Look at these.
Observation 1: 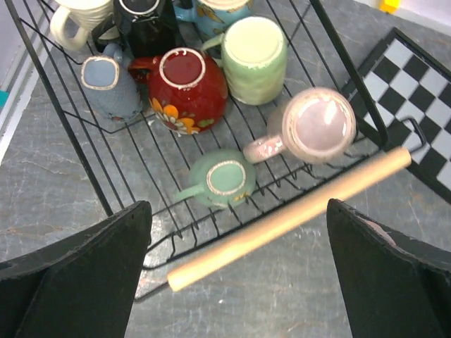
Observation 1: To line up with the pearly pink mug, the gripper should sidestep right.
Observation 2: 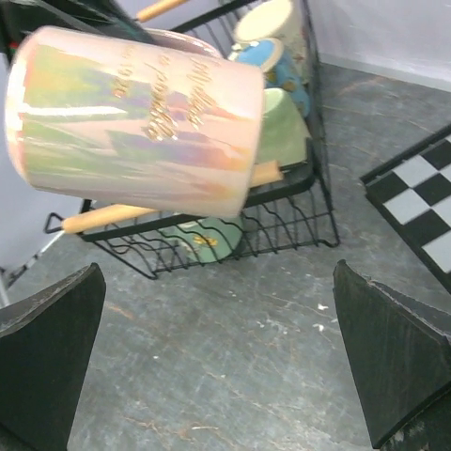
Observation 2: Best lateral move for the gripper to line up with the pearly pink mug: left.
